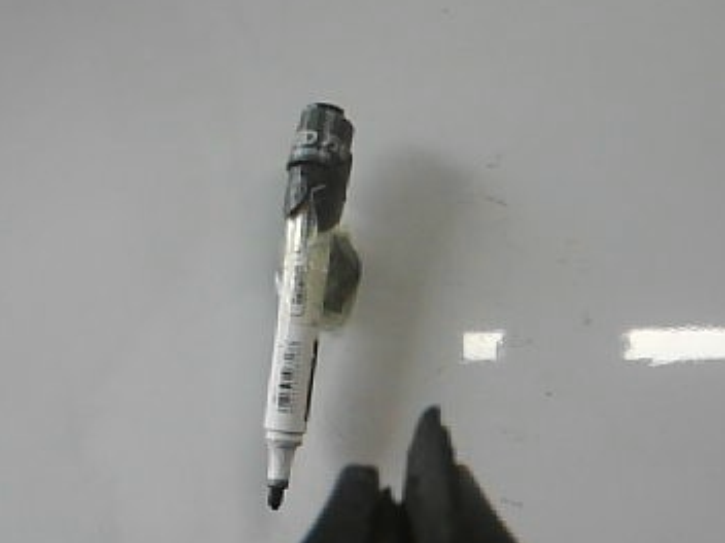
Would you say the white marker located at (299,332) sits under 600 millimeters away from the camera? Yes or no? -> yes
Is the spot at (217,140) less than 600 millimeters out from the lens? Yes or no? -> yes
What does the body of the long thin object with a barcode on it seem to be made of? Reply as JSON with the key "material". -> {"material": "plastic"}
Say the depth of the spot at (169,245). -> 372 millimeters
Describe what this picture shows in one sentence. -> A white marker with a dark tip and a dark lump taped to its side is against a glossy pale grey surface, with the dark tips of a gripper at the bottom of the view.
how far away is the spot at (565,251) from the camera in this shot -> 367 millimeters
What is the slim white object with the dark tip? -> A marker pen
